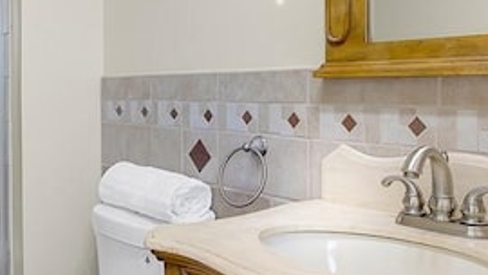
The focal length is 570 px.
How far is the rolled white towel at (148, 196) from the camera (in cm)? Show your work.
Endpoints: (98, 185), (213, 213)
Real span ≈ 30.9 cm
Apparent span = √((213 − 98)² + (213 − 185)²) = 118 px
Depth = focal length × real span / apparent span = 570 × 30.9 / 118 = 149.3 cm
